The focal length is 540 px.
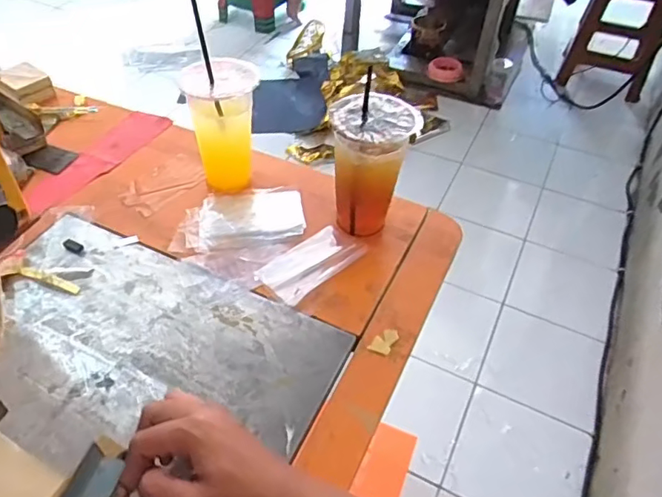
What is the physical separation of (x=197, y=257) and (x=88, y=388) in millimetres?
187

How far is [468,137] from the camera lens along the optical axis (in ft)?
7.531

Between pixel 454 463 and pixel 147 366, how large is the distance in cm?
102.6

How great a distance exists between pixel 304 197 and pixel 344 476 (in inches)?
14.57

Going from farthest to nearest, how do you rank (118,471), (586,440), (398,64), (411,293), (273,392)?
(398,64), (586,440), (411,293), (273,392), (118,471)

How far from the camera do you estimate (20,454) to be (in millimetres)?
443

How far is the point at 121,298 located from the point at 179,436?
23.2 centimetres

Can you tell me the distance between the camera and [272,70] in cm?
269.3

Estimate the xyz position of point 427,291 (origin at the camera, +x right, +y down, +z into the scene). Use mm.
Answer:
(103, 46, 595)

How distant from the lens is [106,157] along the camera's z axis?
0.742 m

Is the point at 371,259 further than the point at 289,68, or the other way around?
the point at 289,68

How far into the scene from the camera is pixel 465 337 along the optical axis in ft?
5.155

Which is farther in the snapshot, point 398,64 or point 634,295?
point 398,64

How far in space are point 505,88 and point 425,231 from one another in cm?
235.0

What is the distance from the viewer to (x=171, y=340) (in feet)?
1.755

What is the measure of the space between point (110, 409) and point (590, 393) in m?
1.318

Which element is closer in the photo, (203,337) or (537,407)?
(203,337)

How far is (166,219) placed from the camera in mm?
653

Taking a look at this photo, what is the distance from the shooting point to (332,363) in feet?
1.733

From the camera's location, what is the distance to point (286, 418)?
1.581 feet

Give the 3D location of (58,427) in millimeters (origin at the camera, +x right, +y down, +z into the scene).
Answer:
(-247, 162, 466)

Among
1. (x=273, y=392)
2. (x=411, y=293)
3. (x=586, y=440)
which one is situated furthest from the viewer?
(x=586, y=440)

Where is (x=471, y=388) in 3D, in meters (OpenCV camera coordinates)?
(0.374, 0.376, 1.478)
